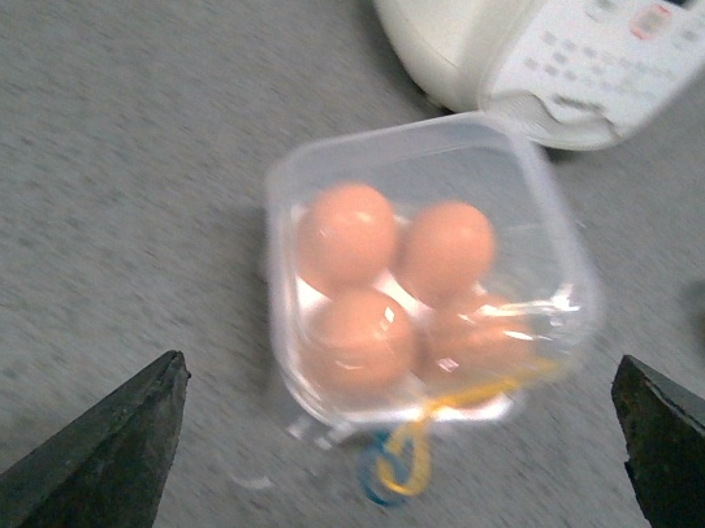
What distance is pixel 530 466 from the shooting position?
8.76 inches

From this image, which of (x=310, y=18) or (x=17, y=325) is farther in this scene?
(x=310, y=18)

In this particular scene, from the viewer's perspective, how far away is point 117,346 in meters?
0.183

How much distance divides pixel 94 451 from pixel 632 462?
0.295 feet

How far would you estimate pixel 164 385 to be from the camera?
8.9 cm

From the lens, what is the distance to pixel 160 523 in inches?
6.22

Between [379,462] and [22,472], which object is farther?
[379,462]

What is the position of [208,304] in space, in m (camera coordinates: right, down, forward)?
(-0.057, 0.016, 0.206)

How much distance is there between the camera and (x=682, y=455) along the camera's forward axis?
0.263 feet

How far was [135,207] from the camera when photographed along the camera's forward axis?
219mm

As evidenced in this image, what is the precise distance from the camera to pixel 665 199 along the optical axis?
0.384m

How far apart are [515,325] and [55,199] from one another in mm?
186

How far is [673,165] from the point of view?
1.369ft

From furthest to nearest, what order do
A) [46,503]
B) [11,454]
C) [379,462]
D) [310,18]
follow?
[310,18], [379,462], [11,454], [46,503]

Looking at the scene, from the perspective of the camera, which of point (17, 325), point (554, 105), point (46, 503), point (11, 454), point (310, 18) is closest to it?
point (46, 503)

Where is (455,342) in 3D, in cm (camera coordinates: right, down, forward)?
(3.6, 2.7, 17.9)

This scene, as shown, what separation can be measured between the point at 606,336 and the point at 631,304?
0.034 m

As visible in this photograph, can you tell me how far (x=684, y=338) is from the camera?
0.986ft

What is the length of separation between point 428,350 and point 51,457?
0.390ft

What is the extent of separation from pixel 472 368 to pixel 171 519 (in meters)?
0.109

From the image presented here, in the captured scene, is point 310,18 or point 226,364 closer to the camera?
point 226,364

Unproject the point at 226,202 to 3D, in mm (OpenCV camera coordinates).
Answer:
(-58, -28, 239)
